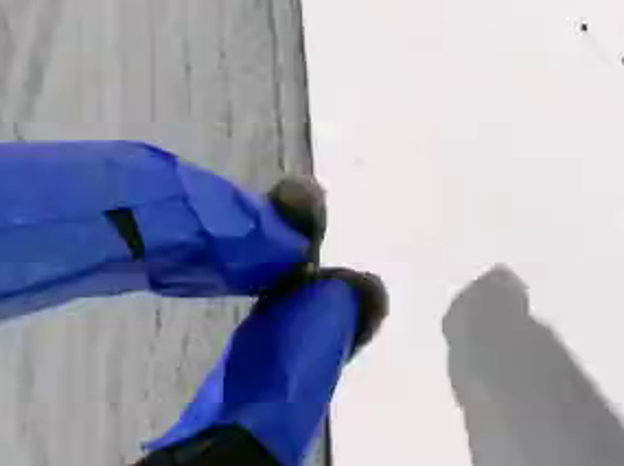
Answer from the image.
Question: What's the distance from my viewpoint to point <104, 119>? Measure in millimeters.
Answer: 328 mm.

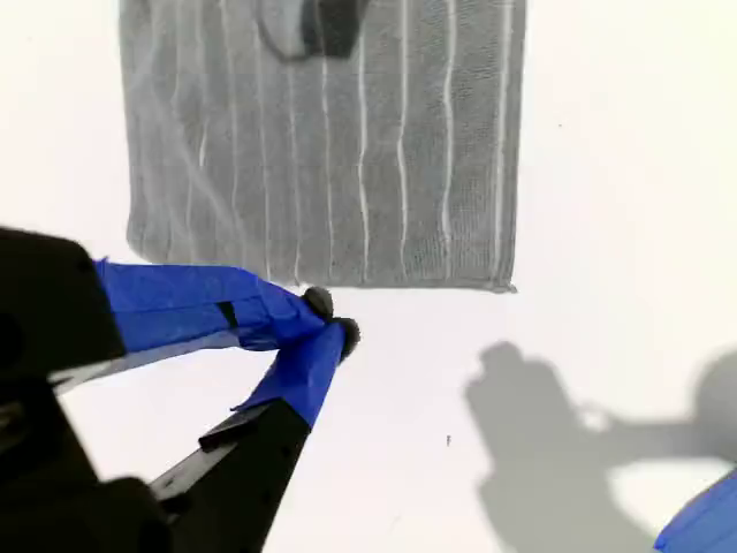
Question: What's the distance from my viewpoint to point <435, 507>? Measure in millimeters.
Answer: 267 mm.

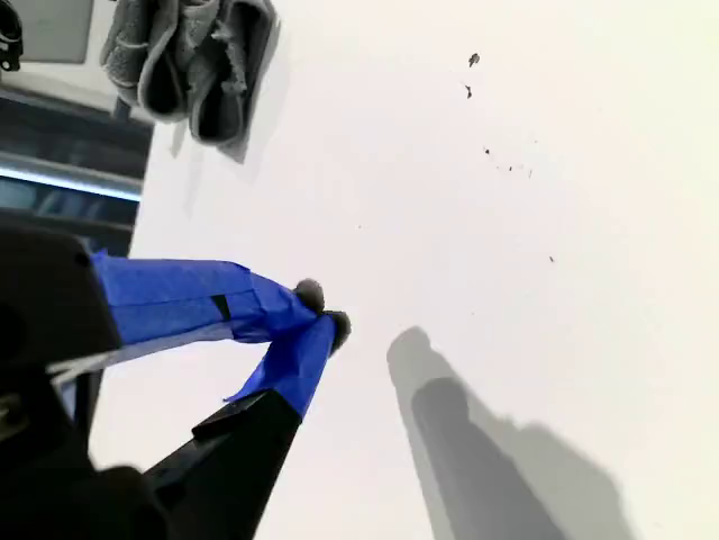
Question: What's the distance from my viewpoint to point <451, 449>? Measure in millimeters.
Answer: 123 mm.

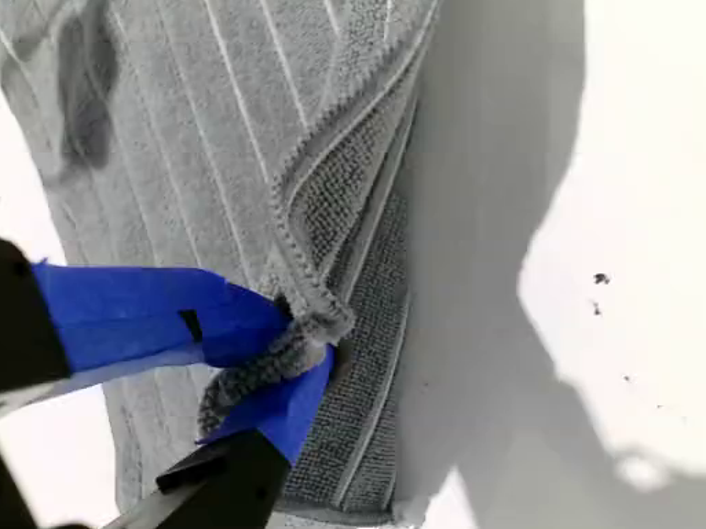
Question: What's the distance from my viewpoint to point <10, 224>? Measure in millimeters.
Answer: 352 mm.

